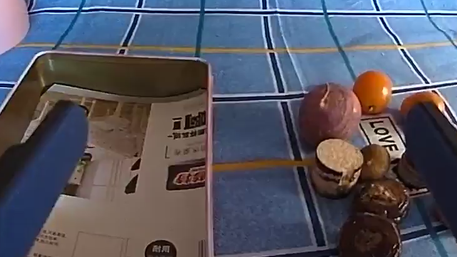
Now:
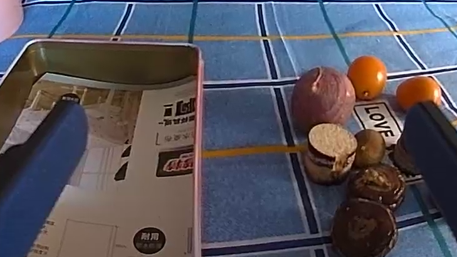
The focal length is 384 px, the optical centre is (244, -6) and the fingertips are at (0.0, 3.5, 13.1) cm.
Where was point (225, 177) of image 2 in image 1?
[233, 190]
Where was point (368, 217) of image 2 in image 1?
[374, 231]
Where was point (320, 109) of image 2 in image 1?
[327, 125]
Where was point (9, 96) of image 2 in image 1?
[17, 106]
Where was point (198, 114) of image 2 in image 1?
[208, 128]
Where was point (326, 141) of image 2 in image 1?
[333, 156]
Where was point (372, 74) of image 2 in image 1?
[377, 88]
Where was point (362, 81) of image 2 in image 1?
[367, 95]
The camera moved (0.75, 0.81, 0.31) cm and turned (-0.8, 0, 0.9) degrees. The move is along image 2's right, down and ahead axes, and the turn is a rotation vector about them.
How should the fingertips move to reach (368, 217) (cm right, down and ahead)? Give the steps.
Match in image 1: (374, 231)
Lens distortion: too large to triangulate
Estimated depth ≈ 17.7 cm
Right of the camera ≈ 6.8 cm
Down from the camera ≈ 12.2 cm
Offset = (right, down, depth) − fingertips = (6.8, 12.2, 17.7) − (0.0, 3.5, 13.1) = (6.8, 8.7, 4.6) cm
Would closing now pinch that exact spot? no
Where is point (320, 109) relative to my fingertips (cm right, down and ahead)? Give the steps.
Match in image 1: (327, 125)
Lens distortion: small
Corrected for the turn = (327, 125) rotated by (0.8, 0, -0.9) degrees = (329, 118)
Disparity in x = 329 − 320 = 9 px, too small to triangulate
Estimated depth ≈ 25.3 cm
Right of the camera ≈ 5.2 cm
Down from the camera ≈ 7.9 cm
Offset = (right, down, depth) − fingertips = (5.2, 7.9, 25.3) − (0.0, 3.5, 13.1) = (5.2, 4.4, 12.2) cm
Would closing now pinch that exact spot? no
